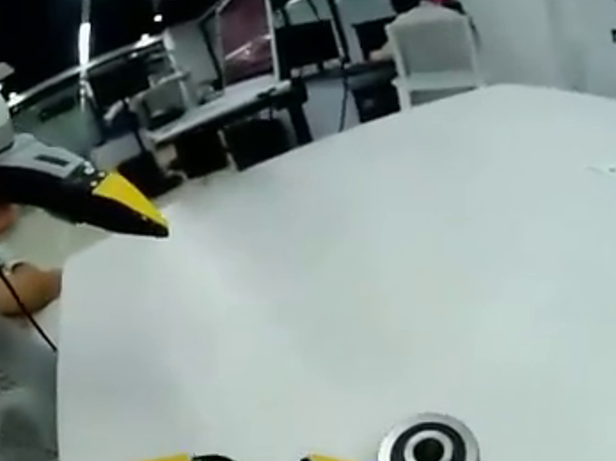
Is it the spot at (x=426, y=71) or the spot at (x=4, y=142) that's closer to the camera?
the spot at (x=4, y=142)
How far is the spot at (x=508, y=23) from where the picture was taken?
about 1.75 m
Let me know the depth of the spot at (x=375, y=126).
about 0.69 m
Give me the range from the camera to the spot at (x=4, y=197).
about 0.18 m
